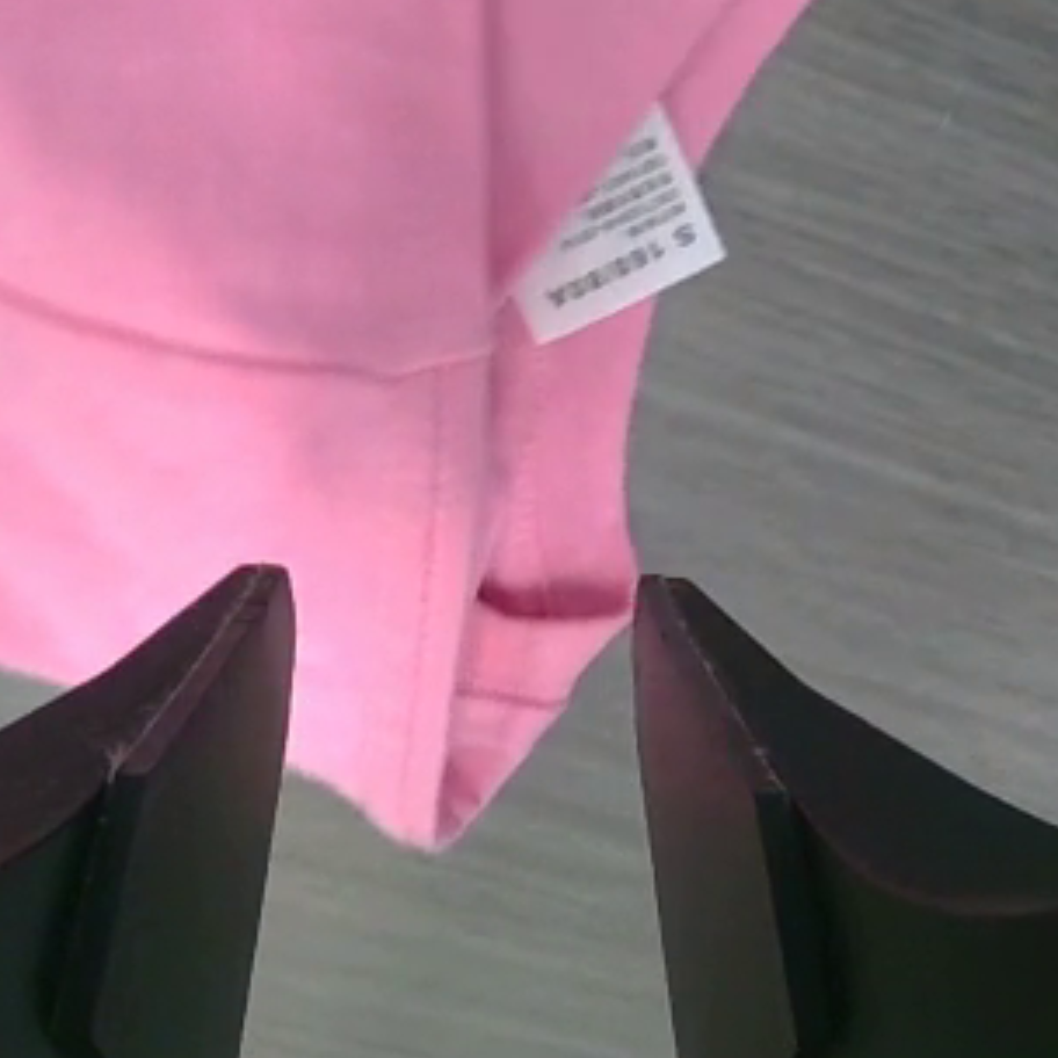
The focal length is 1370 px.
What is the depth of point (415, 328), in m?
0.202
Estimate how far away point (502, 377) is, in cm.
21.0
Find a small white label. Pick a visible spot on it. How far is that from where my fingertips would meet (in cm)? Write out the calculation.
Where the fingertips would meet: at (456, 598), depth ≈ 14.9 cm
Small white label: at (635, 241), depth ≈ 20.2 cm
Ahead = object depth - fingertip depth = 20.2 - 14.9 = 5.3 cm
Right of the fingertips ≈ 2.5 cm
Down from the fingertips ≈ -4.6 cm
Straight-line distance = sqrt(ahead^2 + right^2 + down^2) = sqrt(5.3^2 + 2.5^2 + (-4.6)^2) = 7.4 cm
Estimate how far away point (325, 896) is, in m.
0.258
